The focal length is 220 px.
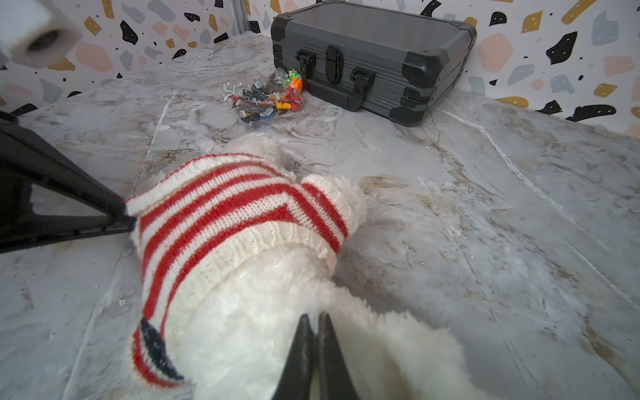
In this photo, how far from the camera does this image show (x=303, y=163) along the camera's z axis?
32.1cm

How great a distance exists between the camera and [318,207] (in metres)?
0.146

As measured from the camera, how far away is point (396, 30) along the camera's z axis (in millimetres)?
375

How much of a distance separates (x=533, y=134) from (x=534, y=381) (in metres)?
0.347

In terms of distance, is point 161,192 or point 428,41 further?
point 428,41

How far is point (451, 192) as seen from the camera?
28.5 cm

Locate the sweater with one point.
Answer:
[225, 214]

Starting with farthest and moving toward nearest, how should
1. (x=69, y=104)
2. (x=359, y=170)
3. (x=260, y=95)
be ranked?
(x=69, y=104) > (x=260, y=95) > (x=359, y=170)

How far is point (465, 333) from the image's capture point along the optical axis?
189mm

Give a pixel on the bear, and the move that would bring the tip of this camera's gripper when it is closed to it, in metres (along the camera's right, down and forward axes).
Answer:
(242,329), offset (-0.030, 0.003, 0.003)

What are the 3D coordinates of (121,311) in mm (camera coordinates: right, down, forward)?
(-174, 96, 203)

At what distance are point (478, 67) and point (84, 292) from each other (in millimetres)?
681

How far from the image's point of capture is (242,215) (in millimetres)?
123

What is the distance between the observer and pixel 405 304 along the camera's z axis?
203 millimetres

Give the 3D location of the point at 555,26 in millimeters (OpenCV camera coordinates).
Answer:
(392, -259, 367)

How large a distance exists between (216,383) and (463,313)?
0.665ft

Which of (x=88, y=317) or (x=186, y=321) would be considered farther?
(x=88, y=317)

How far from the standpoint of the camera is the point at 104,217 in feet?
0.494

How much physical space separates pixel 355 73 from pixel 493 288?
12.59 inches
